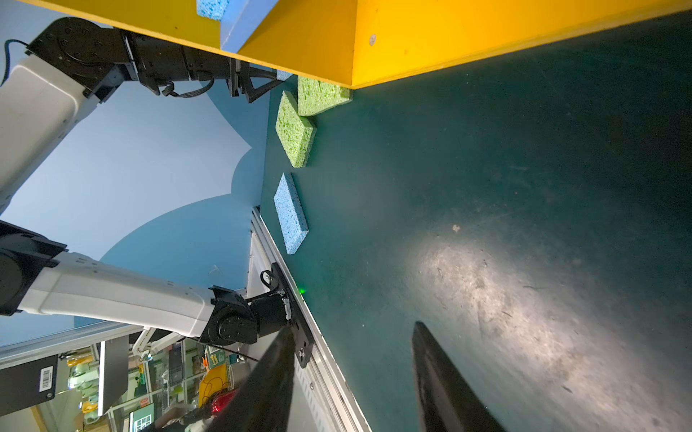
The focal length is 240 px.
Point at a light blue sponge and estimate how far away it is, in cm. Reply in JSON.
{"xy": [287, 201], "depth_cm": 44.5}
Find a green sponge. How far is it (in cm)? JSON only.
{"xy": [296, 129], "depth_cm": 37.8}
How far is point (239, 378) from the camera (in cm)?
76.7
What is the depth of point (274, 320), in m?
0.44
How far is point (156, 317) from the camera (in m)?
0.34
